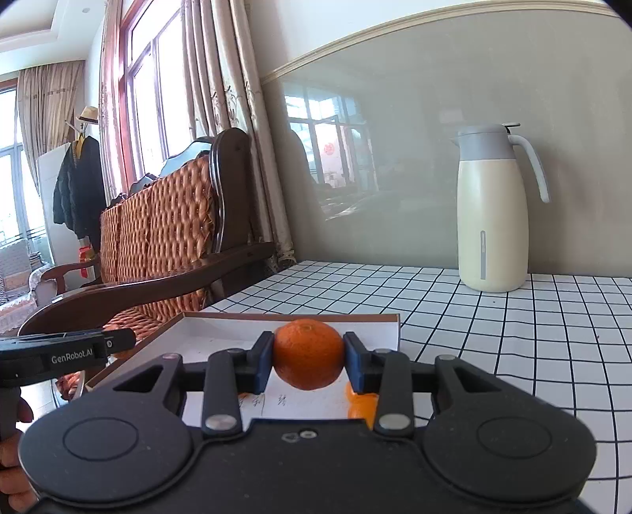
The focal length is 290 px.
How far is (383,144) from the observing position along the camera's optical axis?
603 mm

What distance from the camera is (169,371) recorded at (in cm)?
7.6

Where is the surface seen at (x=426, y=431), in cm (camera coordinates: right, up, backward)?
(2.4, -3.4, -5.1)

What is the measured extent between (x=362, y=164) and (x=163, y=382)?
2.187 ft

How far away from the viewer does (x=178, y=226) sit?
839 millimetres

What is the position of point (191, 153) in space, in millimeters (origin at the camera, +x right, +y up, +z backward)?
(-384, 377, -854)

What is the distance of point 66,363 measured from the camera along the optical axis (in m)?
0.12

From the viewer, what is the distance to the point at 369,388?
0.09 metres

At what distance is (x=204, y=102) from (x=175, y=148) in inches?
26.02

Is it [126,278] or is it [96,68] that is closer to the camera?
[126,278]

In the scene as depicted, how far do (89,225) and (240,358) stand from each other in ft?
7.84

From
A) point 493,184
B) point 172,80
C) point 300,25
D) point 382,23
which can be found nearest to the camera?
point 493,184

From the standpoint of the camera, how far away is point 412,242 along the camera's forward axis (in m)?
0.63

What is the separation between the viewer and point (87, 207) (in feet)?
5.71

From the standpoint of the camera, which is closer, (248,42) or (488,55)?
(488,55)

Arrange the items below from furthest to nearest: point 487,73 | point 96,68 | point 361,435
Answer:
point 96,68 → point 487,73 → point 361,435

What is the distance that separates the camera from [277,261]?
84.6 cm

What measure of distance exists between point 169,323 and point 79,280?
7.564ft

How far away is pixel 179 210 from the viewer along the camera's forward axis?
842mm

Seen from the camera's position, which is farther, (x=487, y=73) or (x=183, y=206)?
(x=183, y=206)

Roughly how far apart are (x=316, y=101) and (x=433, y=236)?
0.45 metres

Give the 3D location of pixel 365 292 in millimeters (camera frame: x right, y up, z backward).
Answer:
(100, -42, -530)

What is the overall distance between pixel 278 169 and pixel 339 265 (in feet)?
1.10
